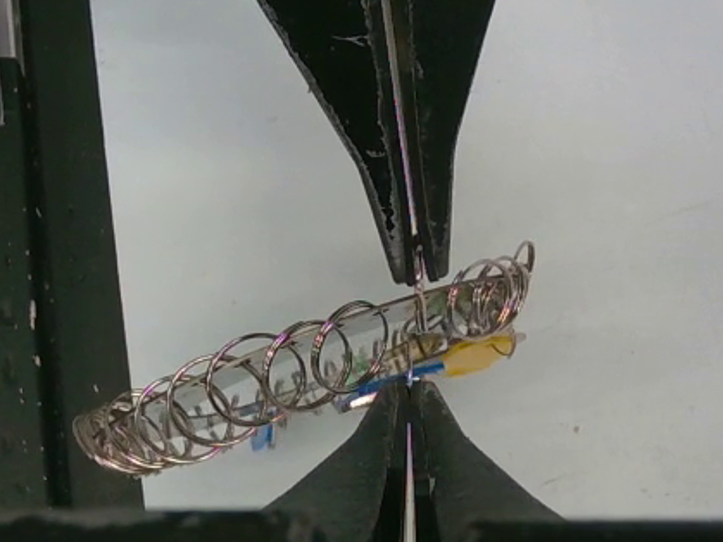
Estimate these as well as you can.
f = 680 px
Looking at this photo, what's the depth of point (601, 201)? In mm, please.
It's 457 mm away.
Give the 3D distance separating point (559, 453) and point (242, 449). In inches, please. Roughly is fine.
Close to 7 in.
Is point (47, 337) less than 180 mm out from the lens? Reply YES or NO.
NO
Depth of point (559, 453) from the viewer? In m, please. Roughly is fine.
The depth is 0.39 m.
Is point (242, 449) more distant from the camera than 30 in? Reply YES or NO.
NO
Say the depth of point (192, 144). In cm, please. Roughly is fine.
It's about 41 cm away.
